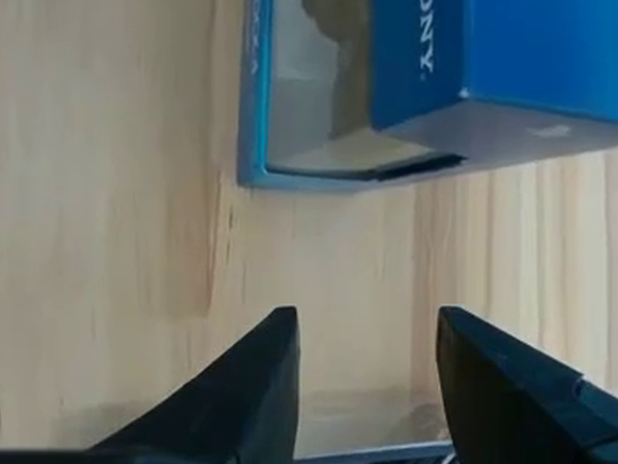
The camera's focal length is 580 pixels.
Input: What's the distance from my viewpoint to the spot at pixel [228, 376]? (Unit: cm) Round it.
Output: Its depth is about 7 centimetres.
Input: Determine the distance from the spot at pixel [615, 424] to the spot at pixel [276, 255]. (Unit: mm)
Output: About 227 millimetres, straight-line.
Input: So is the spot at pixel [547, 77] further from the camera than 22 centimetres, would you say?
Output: no
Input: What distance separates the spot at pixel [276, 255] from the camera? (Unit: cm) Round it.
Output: That's 28 centimetres.
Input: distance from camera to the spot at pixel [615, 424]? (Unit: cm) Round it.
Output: The spot at pixel [615, 424] sits about 6 centimetres away.
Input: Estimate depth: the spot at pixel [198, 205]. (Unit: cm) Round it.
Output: Maybe 27 centimetres.
